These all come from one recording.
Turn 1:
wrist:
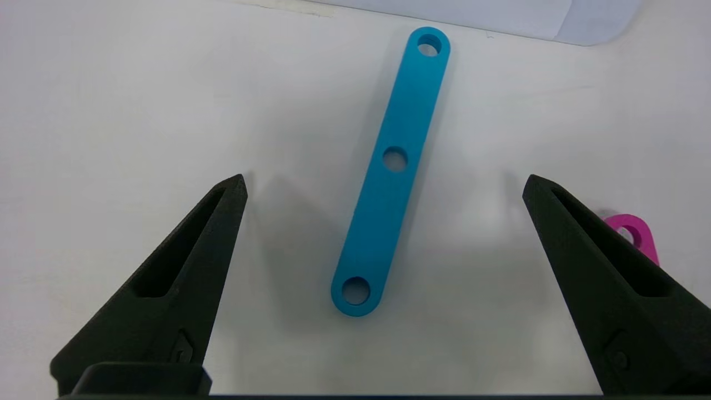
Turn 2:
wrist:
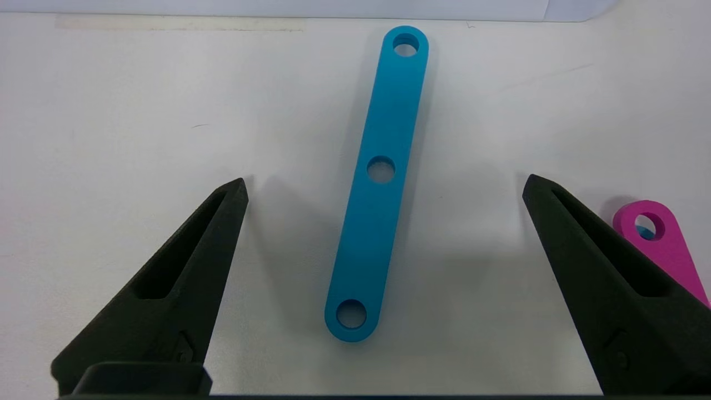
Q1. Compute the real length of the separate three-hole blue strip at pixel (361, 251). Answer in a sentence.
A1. Judging from the image, the separate three-hole blue strip at pixel (361, 251) is about 12.3cm long.

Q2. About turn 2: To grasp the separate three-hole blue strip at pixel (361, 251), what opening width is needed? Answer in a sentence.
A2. The separate three-hole blue strip at pixel (361, 251) is roughly 1.8cm across.

